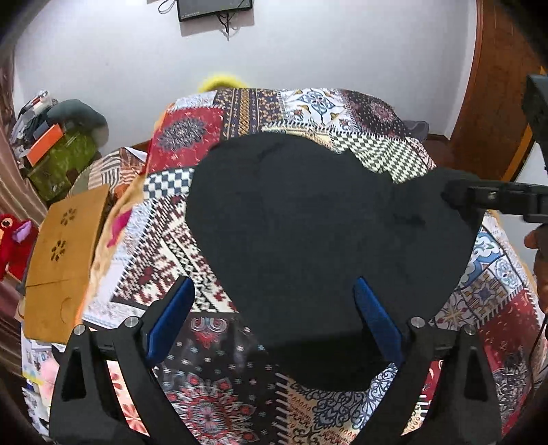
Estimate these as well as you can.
<question>Can you tell if the spot at [122, 166] is closer to the camera than the patchwork bedspread at [185, 239]? (Y/N)</question>
<answer>N</answer>
<question>How far back from the lens is the spot at [108, 296]?</question>
<answer>211 millimetres</answer>
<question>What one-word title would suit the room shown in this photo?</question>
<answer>Bedroom</answer>
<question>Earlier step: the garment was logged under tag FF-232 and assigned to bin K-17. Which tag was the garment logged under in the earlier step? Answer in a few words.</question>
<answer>Tag FF-232</answer>
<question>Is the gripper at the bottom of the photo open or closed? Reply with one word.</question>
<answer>Open</answer>
<question>Tell me the distance from the camera to the spot at [166, 99].</question>
<answer>1063 millimetres</answer>
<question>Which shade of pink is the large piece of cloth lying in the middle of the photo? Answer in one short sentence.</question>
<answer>The large piece of cloth is black, not pink.</answer>
